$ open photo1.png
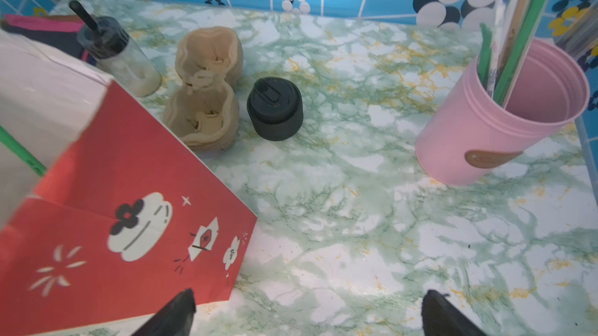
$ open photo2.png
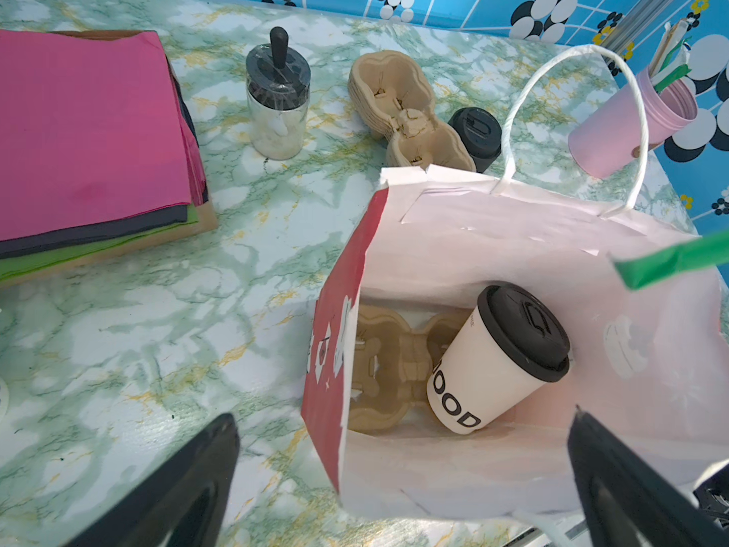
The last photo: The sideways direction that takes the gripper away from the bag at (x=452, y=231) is left.
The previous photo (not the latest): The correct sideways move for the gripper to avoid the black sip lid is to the right.
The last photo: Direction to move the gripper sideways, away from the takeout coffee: left.
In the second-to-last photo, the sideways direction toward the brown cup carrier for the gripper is left.
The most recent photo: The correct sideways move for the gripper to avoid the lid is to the left.
